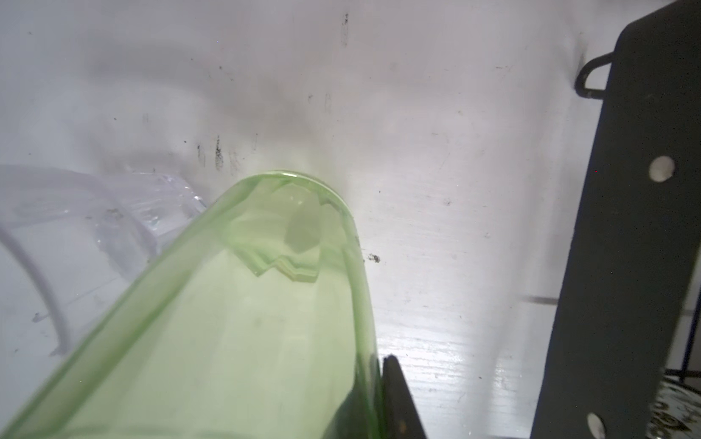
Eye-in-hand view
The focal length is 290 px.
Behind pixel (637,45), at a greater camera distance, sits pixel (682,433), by 4.2 cm.
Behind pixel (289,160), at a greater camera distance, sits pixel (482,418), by 2.7 cm.
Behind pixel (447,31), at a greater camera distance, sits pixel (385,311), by 3.5 cm.
